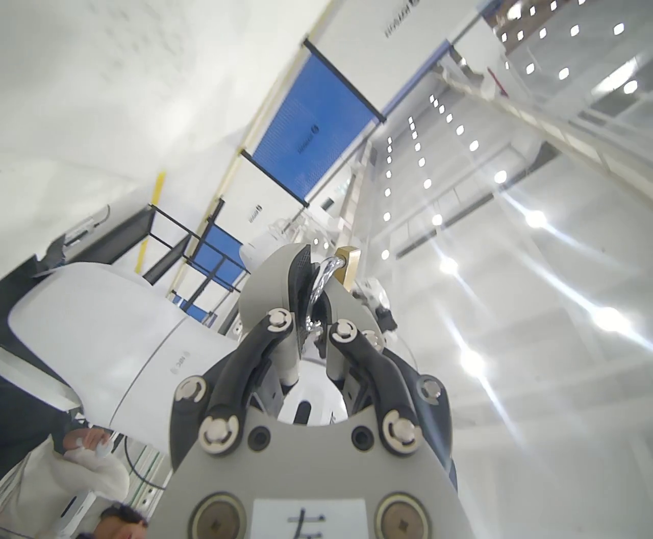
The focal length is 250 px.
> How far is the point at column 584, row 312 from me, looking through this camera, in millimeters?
The point at column 584, row 312 sits 5190 millimeters from the camera.
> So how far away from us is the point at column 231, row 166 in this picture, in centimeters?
The range from the camera to the point at column 231, row 166 is 370 centimeters.
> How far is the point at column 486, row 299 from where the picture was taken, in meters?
From the viewpoint of this photo, the point at column 486, row 299 is 7.10 meters away.
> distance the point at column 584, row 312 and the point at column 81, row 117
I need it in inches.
The segment joining the point at column 584, row 312 and the point at column 81, row 117 has a length of 321 inches.
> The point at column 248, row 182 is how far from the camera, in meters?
From the viewpoint of this photo, the point at column 248, row 182 is 3.87 meters away.
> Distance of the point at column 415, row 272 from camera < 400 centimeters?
no
